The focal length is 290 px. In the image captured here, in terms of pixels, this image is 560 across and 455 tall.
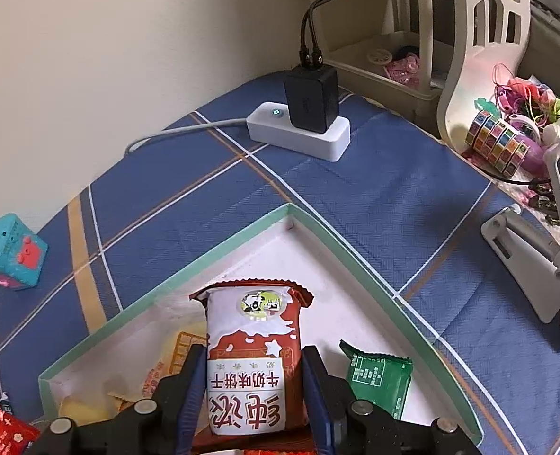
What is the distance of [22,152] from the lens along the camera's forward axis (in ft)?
0.907

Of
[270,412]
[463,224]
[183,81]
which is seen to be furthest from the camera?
[183,81]

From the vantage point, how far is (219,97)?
43.6cm

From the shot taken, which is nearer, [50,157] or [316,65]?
[316,65]

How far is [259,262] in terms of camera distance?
0.795ft

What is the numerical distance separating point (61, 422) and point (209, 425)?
0.195 feet

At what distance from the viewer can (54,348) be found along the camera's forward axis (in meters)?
0.221

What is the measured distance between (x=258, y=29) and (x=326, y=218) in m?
0.359

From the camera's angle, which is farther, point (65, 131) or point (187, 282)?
point (65, 131)

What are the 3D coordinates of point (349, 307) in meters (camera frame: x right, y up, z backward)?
(0.053, -0.058, -0.207)

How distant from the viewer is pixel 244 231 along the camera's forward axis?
23.1cm

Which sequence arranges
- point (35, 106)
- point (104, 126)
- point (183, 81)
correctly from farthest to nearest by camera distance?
point (183, 81), point (104, 126), point (35, 106)

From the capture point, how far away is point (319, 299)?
215mm

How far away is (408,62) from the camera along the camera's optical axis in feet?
1.485

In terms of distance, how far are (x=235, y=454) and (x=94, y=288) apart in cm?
21.7

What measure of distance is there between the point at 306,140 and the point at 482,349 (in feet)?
0.843

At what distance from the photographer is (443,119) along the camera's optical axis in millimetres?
302

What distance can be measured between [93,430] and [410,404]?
188 millimetres

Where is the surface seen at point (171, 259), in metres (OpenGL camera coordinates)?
(-0.103, -0.028, -0.261)

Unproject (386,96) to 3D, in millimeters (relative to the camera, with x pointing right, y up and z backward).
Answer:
(168, 208, -401)

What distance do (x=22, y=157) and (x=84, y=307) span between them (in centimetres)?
24.8

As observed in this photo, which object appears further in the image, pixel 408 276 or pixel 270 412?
pixel 408 276

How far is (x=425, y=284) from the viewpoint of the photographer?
21.0 centimetres
